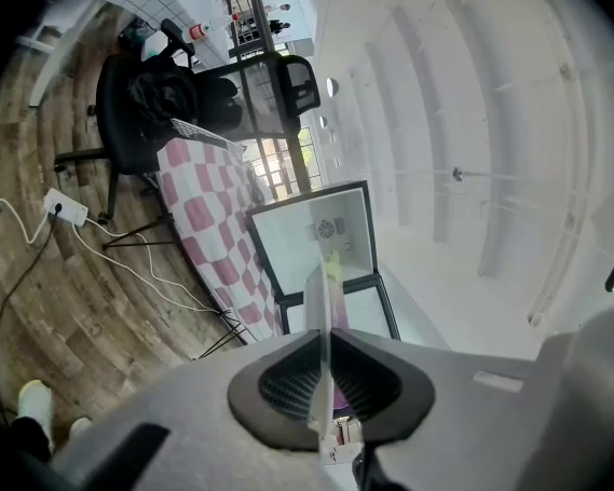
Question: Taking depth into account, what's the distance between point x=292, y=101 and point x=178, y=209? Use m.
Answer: 0.78m

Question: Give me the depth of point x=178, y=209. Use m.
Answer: 0.38m

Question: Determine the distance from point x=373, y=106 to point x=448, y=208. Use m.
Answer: 3.26m

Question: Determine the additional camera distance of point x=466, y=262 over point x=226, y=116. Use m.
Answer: 1.71m

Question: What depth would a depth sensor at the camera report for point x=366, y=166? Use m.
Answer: 4.42m

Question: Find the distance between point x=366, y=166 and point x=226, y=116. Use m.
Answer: 4.66m

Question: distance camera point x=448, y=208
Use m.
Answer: 2.59m

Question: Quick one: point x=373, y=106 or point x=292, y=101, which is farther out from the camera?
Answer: Point x=373, y=106

